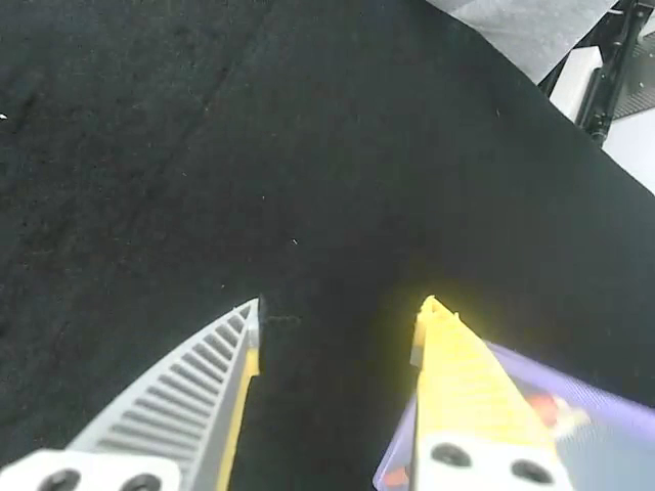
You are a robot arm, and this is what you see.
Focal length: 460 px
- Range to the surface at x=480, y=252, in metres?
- 0.374m
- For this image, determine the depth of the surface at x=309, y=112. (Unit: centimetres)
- 34.4cm
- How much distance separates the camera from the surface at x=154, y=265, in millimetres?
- 301mm
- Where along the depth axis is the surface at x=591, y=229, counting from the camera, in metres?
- 0.408m
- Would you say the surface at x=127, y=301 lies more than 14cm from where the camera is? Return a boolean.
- True
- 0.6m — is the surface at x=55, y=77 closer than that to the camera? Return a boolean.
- True
